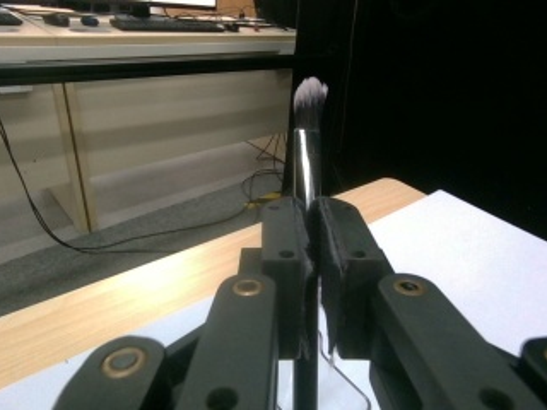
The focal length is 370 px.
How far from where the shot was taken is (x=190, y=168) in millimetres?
1937

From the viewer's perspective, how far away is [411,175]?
1.282 metres

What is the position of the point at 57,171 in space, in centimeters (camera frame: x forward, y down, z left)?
(126.9, -11.5, 74.6)

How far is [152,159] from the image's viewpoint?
59.85 inches

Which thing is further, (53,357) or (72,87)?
(72,87)

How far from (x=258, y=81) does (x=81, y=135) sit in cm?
80.3

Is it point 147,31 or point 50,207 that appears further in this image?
point 50,207

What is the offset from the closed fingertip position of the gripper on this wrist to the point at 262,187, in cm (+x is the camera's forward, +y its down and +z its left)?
(188.4, -10.4, 6.9)

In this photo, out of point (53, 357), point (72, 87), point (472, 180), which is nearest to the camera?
point (53, 357)

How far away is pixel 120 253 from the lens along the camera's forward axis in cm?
142.0

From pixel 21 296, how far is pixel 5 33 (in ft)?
2.604

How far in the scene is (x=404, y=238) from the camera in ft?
1.669

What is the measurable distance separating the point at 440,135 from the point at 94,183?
1376mm

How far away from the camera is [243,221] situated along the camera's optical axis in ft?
5.614

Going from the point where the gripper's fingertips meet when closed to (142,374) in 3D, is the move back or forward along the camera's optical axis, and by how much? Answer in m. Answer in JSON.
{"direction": "back", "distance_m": 0.060}

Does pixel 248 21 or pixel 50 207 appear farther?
pixel 248 21

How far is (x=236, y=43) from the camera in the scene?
144.1 centimetres

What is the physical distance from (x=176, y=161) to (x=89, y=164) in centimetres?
61.1

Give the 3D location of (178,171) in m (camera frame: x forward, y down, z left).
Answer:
(1.893, -0.170, 0.484)

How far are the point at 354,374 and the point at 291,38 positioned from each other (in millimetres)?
1553

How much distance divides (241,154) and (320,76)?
89.1 centimetres

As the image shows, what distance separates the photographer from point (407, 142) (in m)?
1.256

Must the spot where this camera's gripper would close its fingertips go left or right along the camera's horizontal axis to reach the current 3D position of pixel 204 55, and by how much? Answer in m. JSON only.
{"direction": "left", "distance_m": 0.216}

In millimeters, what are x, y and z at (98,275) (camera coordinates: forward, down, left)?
(1304, 251, 619)

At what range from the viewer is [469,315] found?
15.63 inches

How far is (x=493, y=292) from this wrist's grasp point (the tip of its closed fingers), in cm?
41.4

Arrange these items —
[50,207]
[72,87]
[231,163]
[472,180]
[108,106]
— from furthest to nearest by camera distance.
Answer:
[231,163] > [50,207] > [108,106] > [72,87] > [472,180]
